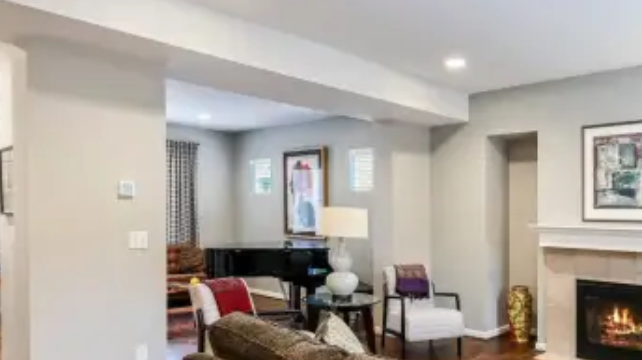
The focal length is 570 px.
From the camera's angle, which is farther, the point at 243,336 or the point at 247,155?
the point at 247,155

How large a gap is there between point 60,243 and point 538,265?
13.3ft

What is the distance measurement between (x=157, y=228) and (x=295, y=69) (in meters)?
1.49

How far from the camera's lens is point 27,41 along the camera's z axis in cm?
378

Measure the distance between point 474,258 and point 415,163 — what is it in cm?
122

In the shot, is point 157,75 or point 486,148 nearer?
point 157,75

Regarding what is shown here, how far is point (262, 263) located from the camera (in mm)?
6477

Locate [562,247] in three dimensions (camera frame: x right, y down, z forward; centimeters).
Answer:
(219, 60, 488)

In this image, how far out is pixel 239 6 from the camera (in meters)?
3.75

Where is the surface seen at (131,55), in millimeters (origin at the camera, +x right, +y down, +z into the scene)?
(-1183, -783, 4009)

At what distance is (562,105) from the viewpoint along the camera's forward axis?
5.08 meters

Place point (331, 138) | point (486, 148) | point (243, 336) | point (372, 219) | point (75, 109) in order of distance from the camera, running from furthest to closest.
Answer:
point (331, 138), point (372, 219), point (486, 148), point (75, 109), point (243, 336)

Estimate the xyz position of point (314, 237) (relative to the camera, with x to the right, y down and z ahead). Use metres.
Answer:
(-0.06, 0.84, 8.21)

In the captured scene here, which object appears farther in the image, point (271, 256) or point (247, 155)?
point (247, 155)

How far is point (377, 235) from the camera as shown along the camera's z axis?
20.1 ft

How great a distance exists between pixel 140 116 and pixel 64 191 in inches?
28.1

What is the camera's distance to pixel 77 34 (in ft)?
11.8

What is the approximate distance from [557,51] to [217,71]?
8.25ft

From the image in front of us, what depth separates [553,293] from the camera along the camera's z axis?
498 centimetres

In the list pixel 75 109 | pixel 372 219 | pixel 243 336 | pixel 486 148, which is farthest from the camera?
pixel 372 219

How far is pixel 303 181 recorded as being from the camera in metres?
8.50

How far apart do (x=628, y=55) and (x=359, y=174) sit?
404cm

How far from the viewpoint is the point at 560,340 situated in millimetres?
4870
